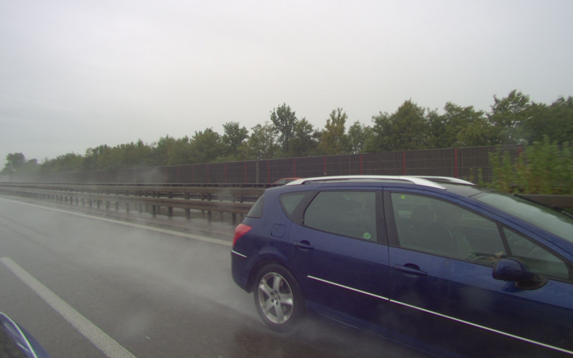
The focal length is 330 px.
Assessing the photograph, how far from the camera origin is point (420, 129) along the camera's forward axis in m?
28.9

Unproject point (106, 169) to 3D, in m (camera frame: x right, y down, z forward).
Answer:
(-36.99, -1.90, 67.86)

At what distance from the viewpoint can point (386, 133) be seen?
97.3ft

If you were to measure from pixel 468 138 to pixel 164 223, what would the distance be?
23775 millimetres

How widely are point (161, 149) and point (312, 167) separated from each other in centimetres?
3707

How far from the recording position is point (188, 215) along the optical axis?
1218cm

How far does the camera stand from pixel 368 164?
97.7 feet

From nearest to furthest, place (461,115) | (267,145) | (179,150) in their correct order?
(461,115) → (267,145) → (179,150)

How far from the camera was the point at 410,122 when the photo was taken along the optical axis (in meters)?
29.1

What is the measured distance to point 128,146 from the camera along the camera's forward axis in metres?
69.5

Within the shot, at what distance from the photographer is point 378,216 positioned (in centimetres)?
404

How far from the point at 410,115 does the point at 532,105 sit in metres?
8.88

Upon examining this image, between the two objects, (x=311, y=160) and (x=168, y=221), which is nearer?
(x=168, y=221)

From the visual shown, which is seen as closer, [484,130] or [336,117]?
[484,130]

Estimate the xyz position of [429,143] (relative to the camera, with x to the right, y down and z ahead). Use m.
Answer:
(12.16, -2.92, 28.07)

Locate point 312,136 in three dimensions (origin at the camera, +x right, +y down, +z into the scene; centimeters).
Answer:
(314, -500, 3992)

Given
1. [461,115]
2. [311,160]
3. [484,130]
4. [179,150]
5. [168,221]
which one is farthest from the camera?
[179,150]

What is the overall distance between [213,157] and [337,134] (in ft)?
71.3

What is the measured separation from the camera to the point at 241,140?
50.5 metres

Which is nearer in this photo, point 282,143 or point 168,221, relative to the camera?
point 168,221

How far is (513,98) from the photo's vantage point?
2583cm

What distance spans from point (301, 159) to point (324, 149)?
2.75 metres

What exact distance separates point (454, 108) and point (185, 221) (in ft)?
89.5
